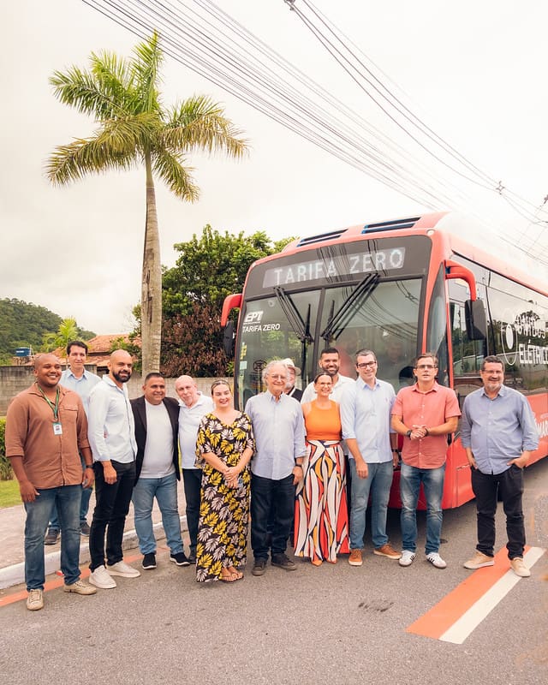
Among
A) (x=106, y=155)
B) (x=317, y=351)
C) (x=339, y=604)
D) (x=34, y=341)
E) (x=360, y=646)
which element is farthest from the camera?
(x=34, y=341)

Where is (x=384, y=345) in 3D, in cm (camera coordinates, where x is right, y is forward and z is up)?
(113, 593, -3)

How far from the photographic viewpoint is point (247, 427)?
502cm

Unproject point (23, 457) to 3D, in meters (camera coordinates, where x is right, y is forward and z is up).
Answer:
(-1.89, 4.37, -0.87)

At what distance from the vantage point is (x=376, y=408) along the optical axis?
5340 mm

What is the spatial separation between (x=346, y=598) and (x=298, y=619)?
52 cm

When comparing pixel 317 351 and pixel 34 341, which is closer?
pixel 317 351

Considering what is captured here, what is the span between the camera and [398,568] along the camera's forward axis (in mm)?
4996

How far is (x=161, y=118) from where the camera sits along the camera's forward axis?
1402 centimetres

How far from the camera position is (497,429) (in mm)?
5074

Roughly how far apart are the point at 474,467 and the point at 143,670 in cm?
325

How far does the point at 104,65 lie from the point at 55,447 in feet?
39.3

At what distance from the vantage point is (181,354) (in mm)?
24453

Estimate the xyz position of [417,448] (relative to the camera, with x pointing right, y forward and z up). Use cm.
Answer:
(129, 521, -95)

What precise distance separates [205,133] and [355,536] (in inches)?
432

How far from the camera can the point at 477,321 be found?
5719mm

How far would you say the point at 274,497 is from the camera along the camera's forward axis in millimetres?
5207

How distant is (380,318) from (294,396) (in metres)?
1.21

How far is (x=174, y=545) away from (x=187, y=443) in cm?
95

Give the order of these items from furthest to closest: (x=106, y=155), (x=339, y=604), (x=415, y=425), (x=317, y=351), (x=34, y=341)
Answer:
(x=34, y=341) > (x=106, y=155) > (x=317, y=351) > (x=415, y=425) > (x=339, y=604)

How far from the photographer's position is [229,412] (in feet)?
16.5

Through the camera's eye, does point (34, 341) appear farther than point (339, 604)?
Yes
